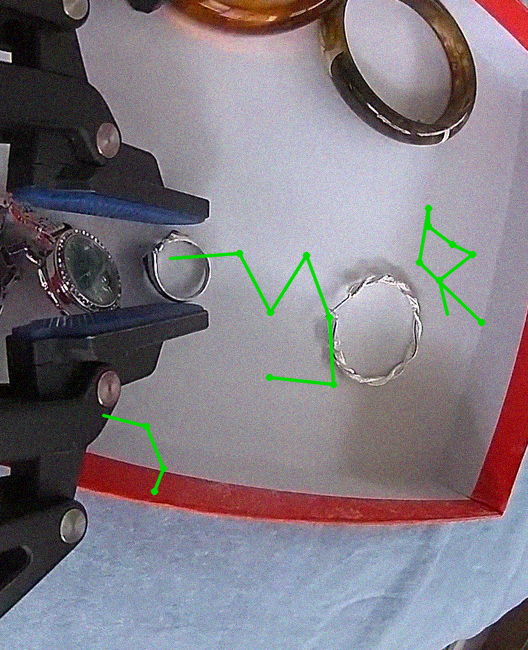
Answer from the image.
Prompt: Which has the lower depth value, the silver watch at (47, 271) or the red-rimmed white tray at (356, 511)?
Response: the silver watch

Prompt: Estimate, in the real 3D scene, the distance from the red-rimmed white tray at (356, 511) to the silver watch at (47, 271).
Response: 10.5 centimetres

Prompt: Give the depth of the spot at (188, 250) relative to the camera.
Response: 12.7 centimetres

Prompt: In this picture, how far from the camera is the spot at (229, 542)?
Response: 14.1 centimetres

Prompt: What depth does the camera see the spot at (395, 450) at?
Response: 16.3 centimetres

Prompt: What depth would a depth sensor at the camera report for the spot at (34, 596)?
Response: 11.3 centimetres

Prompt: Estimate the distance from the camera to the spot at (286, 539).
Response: 15.0 centimetres

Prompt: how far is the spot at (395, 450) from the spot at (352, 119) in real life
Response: 12.3 centimetres

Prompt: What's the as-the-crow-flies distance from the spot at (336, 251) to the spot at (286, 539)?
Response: 10.3 centimetres

